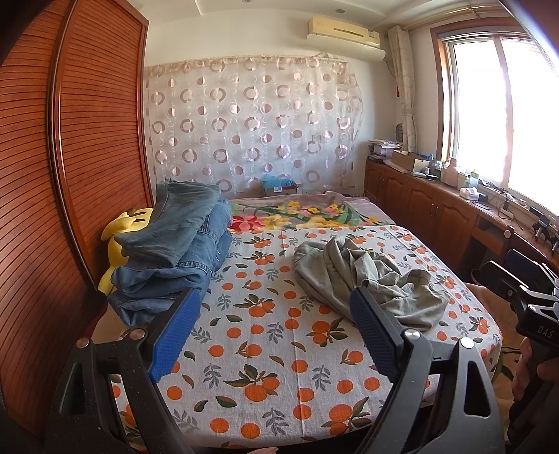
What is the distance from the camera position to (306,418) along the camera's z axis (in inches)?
6.87

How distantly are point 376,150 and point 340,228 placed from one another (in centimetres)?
200.7

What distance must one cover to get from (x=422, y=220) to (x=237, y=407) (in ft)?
6.102

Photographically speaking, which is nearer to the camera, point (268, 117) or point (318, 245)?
point (318, 245)

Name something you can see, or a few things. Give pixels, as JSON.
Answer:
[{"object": "louvred wooden wardrobe", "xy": [87, 140]}]

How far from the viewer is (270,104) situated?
6.094 ft

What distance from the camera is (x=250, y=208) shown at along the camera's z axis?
139.1 centimetres

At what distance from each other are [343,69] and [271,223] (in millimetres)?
1912

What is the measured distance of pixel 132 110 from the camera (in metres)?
0.880

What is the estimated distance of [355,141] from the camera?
2107 mm

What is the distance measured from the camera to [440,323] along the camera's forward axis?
267 mm

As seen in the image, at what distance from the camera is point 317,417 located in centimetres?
17.4

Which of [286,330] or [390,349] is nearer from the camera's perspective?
[390,349]

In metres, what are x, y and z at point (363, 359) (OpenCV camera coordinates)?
(0.122, 0.171, 0.240)

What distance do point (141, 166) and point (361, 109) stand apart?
7.132 feet

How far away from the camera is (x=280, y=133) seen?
2.009 meters

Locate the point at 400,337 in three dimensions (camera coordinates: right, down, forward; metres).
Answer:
(0.049, 0.040, 0.066)
